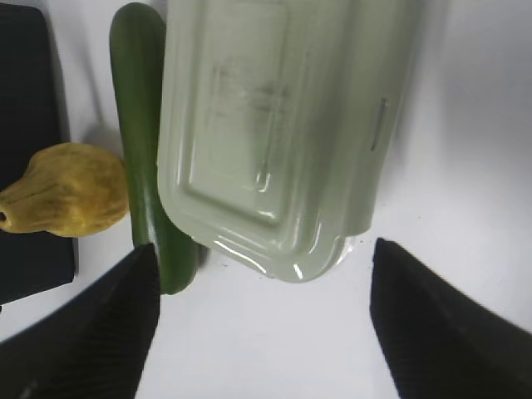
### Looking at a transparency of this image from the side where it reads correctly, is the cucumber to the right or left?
left

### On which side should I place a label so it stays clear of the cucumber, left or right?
right

